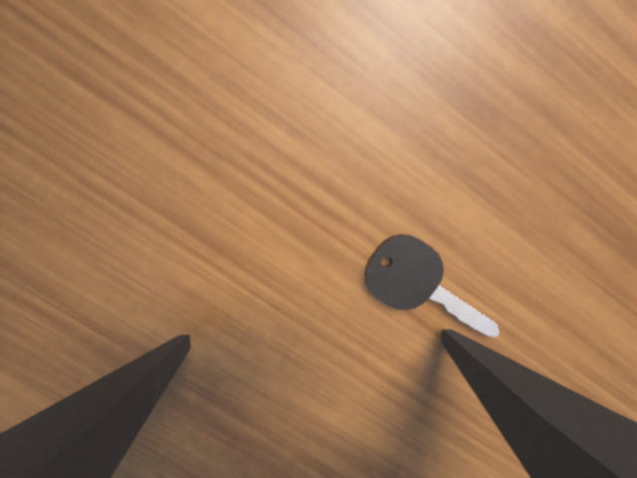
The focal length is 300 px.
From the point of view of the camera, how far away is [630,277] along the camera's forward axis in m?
0.11

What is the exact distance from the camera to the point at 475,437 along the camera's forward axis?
127 millimetres

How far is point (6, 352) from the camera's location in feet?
0.39

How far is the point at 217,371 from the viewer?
0.12 metres

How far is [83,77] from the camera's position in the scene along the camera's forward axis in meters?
0.10

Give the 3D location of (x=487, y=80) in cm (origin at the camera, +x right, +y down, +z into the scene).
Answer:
(5.6, -5.2, 10.0)

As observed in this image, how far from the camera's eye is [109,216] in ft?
0.35

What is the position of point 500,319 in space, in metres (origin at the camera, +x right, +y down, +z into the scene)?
(0.070, 0.031, 0.117)

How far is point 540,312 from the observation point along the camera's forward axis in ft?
0.38

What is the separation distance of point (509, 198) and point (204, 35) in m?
0.12

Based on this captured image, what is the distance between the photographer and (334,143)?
103 mm

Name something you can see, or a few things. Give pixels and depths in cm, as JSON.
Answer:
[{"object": "key", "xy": [416, 280], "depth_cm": 11.0}]
